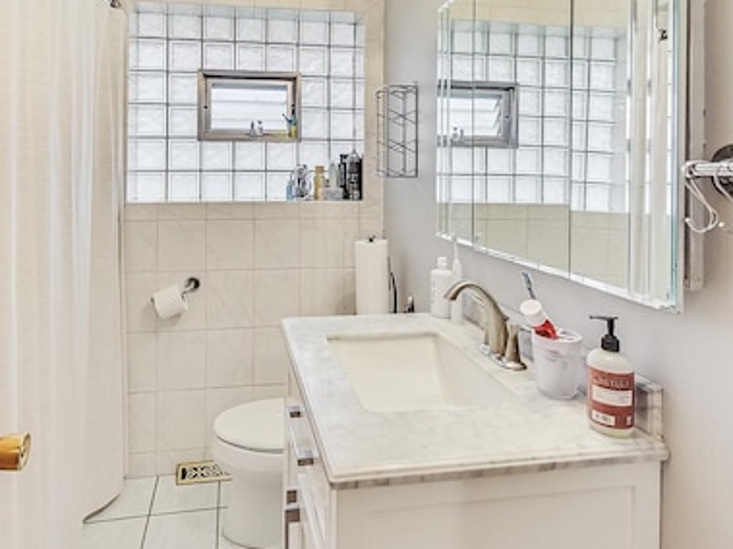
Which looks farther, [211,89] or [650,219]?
[211,89]

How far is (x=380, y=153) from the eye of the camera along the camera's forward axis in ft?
8.67

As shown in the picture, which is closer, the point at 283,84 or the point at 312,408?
the point at 312,408

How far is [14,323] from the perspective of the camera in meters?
1.41

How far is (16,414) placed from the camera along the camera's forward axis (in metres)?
1.43

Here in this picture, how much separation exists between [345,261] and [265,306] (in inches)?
15.9

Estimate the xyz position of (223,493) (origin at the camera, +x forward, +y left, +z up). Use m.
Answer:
(2.46, 0.59, -0.89)

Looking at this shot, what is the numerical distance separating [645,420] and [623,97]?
1.79ft

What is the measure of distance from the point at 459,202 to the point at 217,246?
46.0 inches

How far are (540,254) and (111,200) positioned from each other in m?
1.67

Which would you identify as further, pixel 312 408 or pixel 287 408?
pixel 287 408

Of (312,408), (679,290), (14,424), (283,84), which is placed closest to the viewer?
(679,290)

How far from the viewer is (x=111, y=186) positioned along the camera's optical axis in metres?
2.28

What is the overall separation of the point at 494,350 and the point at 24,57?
1386mm

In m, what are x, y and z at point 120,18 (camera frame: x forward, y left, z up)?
(2.27, 0.96, 1.00)

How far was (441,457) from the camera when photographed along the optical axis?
3.03 ft

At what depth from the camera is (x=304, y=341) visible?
5.08ft

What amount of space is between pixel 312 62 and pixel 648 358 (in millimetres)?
2115

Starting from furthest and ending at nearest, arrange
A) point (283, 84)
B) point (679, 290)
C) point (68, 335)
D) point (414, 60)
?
point (283, 84), point (414, 60), point (68, 335), point (679, 290)

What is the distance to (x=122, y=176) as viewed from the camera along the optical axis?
2427 mm

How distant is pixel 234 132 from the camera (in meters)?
2.66

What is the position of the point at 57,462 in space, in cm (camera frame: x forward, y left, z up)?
(176, 92, -56)

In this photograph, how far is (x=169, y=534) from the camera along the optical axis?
2.19m
